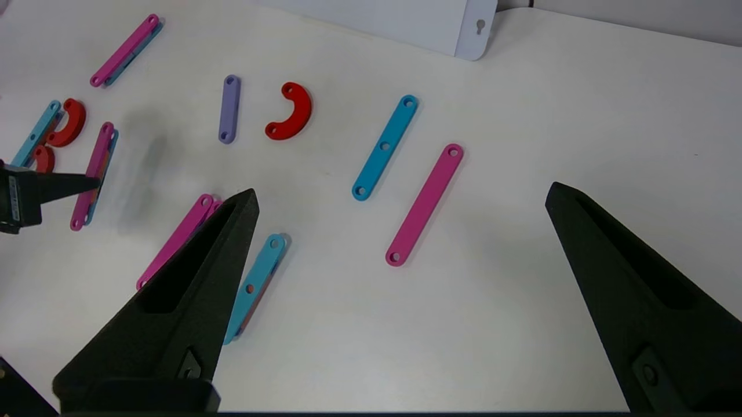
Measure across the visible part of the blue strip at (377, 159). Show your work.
Physical size ~ 12.1 cm
Edges: (356, 199), (413, 96)
Size in pixels = sqrt((413 - 356)**2 + (199 - 96)**2) = 118 px
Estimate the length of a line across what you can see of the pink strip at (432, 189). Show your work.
Physical size ~ 13.1 cm
Edges: (391, 265), (457, 145)
Size in pixels = sqrt((457 - 391)**2 + (265 - 145)**2) = 137 px
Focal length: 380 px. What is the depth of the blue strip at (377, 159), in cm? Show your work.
Distance from the camera = focal length * physical size / size in pixels = 380 * 12.1 / 118 = 39.0 cm
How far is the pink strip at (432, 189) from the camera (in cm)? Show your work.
Distance from the camera = focal length * physical size / size in pixels = 380 * 13.1 / 137 = 36.3 cm
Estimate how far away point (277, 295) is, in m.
0.375
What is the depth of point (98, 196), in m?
0.474
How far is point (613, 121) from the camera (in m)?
0.331
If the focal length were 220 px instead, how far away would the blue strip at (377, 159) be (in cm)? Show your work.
Distance from the camera = focal length * physical size / size in pixels = 220 * 12.1 / 118 = 22.6 cm
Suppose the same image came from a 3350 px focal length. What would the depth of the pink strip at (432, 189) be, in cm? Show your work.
Distance from the camera = focal length * physical size / size in pixels = 3350 * 13.1 / 137 = 320.3 cm
